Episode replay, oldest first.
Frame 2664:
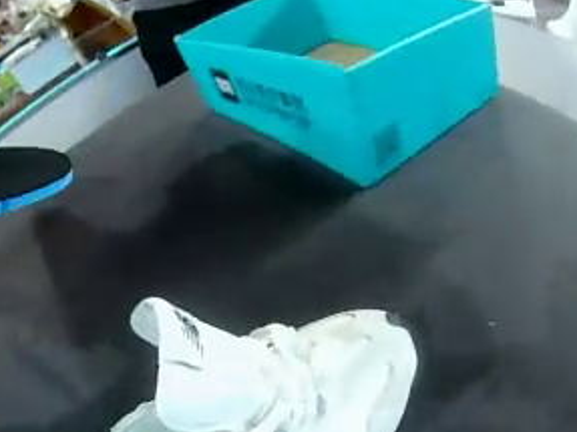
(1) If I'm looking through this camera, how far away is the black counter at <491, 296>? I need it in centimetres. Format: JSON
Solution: {"value_cm": 33.8}
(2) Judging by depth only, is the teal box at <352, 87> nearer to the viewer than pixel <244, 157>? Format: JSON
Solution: {"value": true}
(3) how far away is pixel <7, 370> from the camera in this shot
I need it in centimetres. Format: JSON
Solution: {"value_cm": 39.1}
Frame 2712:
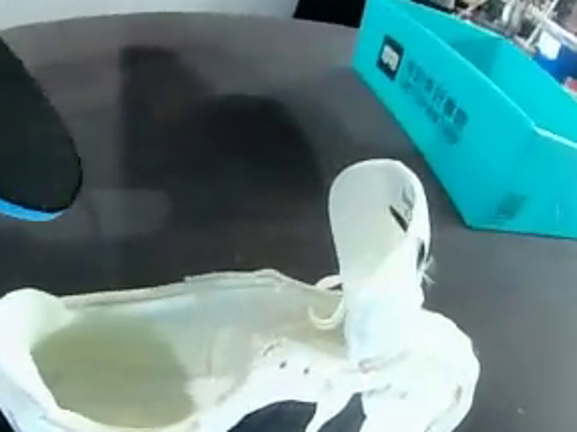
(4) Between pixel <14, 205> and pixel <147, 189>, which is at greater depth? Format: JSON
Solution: {"value": "pixel <147, 189>"}
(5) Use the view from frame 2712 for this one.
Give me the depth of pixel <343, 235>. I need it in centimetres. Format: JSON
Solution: {"value_cm": 17.5}
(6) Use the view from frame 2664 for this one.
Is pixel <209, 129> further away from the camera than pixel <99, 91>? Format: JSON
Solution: {"value": false}
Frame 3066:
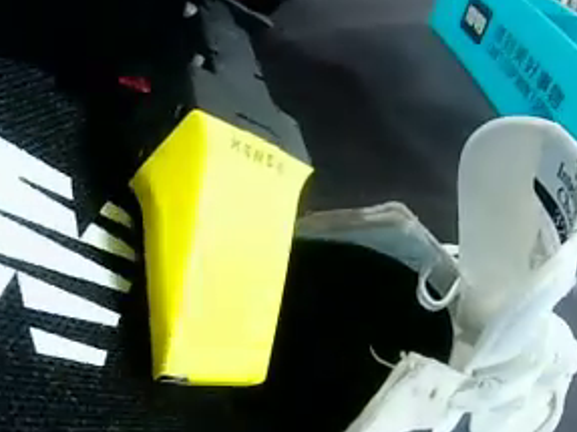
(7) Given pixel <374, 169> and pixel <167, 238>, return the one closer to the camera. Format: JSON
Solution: {"value": "pixel <167, 238>"}
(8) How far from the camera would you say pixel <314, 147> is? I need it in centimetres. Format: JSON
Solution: {"value_cm": 33.0}
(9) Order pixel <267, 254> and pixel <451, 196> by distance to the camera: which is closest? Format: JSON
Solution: {"value": "pixel <267, 254>"}
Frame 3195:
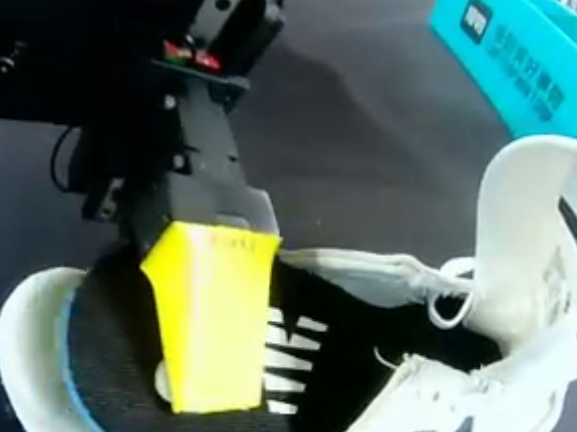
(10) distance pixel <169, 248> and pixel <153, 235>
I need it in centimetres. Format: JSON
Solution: {"value_cm": 0.6}
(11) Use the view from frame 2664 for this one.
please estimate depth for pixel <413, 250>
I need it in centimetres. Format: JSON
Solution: {"value_cm": 39.3}
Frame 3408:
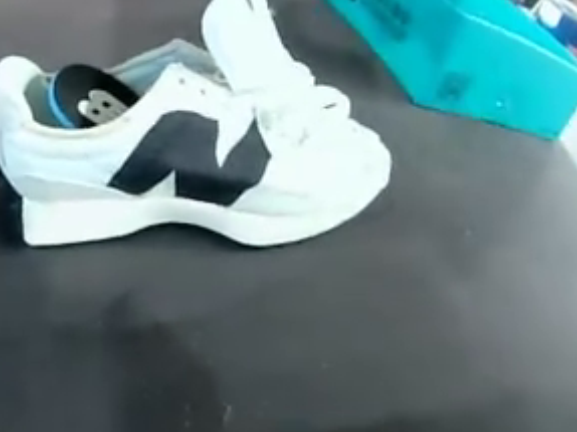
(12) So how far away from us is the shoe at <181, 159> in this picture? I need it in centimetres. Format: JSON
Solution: {"value_cm": 24.8}
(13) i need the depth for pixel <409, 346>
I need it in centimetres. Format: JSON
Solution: {"value_cm": 28.1}
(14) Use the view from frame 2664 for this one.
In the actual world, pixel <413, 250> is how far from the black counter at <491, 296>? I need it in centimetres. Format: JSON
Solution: {"value_cm": 8.7}
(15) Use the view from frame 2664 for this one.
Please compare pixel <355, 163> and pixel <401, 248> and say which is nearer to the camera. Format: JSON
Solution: {"value": "pixel <401, 248>"}
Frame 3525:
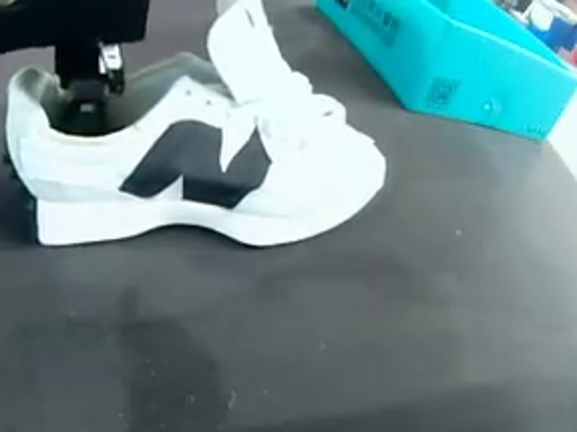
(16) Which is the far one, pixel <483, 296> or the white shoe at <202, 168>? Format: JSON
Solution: {"value": "pixel <483, 296>"}
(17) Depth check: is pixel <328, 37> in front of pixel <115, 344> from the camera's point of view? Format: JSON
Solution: {"value": false}
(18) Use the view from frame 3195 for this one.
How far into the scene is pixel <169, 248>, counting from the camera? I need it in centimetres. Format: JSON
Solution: {"value_cm": 8.6}
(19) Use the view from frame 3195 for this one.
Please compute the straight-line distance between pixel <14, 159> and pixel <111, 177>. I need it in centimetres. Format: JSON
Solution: {"value_cm": 17.9}
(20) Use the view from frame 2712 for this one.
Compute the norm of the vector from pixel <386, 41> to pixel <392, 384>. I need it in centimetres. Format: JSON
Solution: {"value_cm": 50.9}
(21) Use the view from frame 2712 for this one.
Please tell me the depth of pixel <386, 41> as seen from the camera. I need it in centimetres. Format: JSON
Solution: {"value_cm": 56.5}
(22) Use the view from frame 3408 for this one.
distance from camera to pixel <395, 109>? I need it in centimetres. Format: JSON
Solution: {"value_cm": 48.4}
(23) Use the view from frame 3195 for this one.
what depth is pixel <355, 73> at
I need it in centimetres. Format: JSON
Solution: {"value_cm": 42.1}
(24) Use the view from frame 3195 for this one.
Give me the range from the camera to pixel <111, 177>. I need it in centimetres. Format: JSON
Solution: {"value_cm": 15.5}
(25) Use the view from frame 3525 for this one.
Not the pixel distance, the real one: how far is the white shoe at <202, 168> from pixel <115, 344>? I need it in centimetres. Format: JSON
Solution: {"value_cm": 12.8}
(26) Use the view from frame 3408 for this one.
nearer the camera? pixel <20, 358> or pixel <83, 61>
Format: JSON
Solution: {"value": "pixel <20, 358>"}
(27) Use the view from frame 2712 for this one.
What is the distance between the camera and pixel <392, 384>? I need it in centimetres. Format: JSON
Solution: {"value_cm": 19.3}
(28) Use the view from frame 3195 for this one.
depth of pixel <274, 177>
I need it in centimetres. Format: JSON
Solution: {"value_cm": 29.9}
